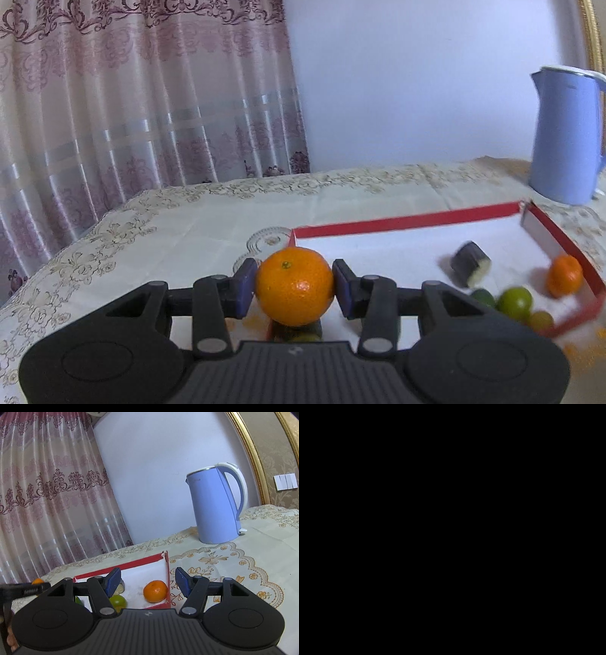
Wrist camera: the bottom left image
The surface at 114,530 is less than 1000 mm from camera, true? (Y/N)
N
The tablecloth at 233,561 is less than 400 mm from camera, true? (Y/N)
Y
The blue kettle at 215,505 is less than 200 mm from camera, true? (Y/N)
N
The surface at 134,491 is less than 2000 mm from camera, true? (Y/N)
Y
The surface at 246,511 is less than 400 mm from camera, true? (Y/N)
N
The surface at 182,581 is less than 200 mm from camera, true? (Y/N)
Y
